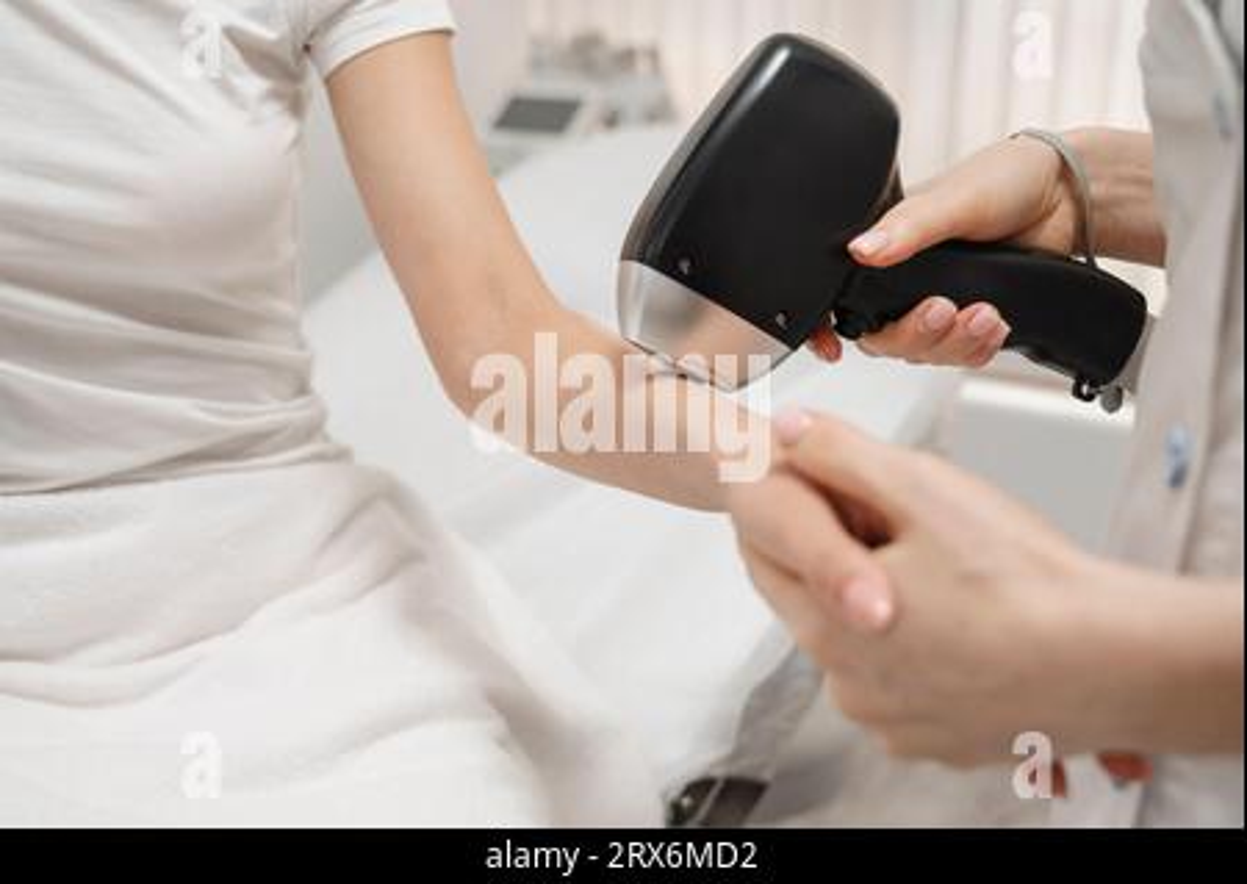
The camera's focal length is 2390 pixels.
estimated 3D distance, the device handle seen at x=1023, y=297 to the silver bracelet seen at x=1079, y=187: 71 millimetres
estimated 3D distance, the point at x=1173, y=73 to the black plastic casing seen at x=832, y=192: 189 millimetres
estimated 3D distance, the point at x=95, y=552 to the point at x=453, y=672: 201 millimetres
